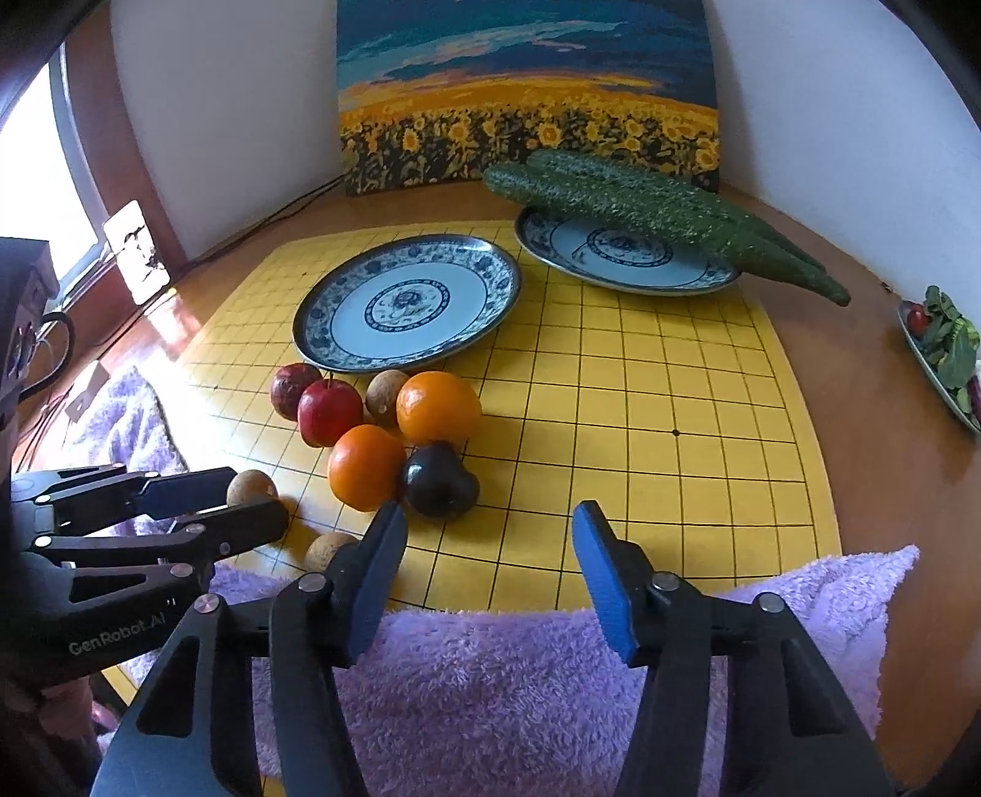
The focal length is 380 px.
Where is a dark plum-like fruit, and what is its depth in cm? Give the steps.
Location: (439, 482)
Endpoints: (409, 456), (466, 513)
Size in the image = √((466 - 409)² + (513 - 456)²) = 81 px
Actual size ≈ 2.9 cm
Depth = focal length × actual size / size in the image = 380 × 2.9 / 81 = 13.6 cm
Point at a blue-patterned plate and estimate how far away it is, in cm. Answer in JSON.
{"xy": [319, 344], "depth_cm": 21.0}
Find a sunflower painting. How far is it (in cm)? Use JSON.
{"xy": [528, 123], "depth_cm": 35.2}
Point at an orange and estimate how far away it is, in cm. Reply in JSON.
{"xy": [366, 468], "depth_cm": 13.4}
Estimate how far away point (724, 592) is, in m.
0.110
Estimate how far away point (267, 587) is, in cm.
11.7
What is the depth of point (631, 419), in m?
0.166
